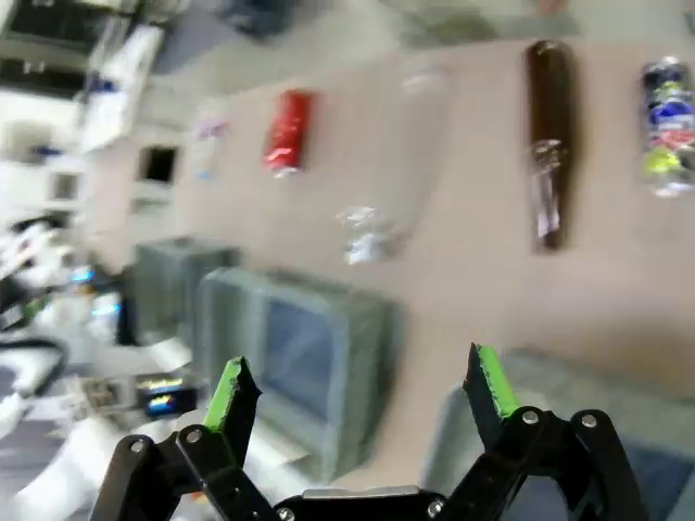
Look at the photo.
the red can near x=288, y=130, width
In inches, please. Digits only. 2.4
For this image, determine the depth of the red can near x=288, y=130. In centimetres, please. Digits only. 55.7
